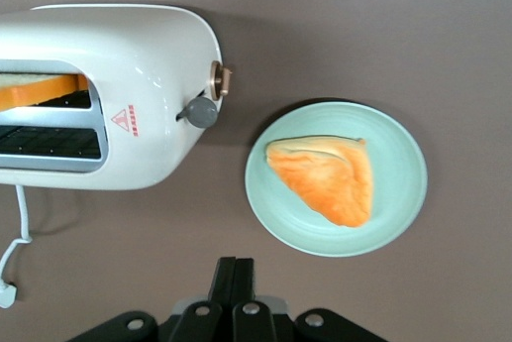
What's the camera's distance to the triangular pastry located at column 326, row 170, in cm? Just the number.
40.0
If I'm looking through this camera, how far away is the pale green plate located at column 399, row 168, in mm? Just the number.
429
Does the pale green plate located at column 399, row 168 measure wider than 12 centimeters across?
Yes
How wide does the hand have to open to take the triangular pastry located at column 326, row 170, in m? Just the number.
0.098
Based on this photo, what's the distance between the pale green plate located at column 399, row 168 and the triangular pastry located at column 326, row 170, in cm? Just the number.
9.2
